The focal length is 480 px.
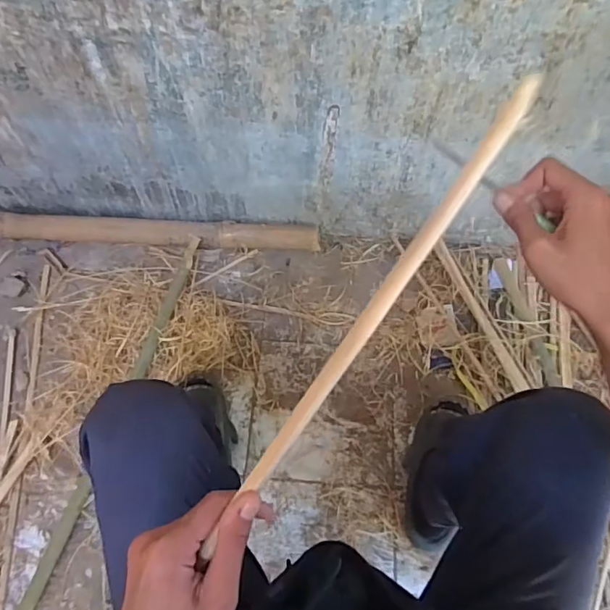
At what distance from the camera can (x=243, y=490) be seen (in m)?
0.327

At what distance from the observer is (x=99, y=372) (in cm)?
102.5

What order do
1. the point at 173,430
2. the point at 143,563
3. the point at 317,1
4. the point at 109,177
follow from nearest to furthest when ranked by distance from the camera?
the point at 143,563 < the point at 173,430 < the point at 317,1 < the point at 109,177

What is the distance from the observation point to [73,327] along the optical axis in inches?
42.76

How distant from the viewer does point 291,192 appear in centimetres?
111.7

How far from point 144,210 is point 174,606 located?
1093 mm

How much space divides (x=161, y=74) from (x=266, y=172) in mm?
291

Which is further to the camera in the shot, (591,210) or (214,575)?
(591,210)

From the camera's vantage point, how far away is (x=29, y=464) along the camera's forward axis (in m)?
0.983

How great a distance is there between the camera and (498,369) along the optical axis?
1.046 meters

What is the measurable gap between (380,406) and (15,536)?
0.780 metres

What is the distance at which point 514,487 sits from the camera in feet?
1.607

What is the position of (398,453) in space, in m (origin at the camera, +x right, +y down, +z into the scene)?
(0.197, 0.314, 1.004)

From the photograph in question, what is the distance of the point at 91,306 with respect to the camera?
1083 millimetres

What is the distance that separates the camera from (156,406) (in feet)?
1.578

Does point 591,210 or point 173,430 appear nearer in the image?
point 591,210

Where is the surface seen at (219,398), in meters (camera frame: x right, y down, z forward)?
(-0.185, 0.201, 1.025)

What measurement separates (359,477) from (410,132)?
0.704 m

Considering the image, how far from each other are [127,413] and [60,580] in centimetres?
67.0

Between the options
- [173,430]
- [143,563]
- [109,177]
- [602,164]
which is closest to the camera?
[143,563]

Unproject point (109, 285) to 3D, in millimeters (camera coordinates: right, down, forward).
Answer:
(-457, -45, 1112)

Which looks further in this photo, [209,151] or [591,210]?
[209,151]

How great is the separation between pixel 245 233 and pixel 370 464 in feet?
2.052
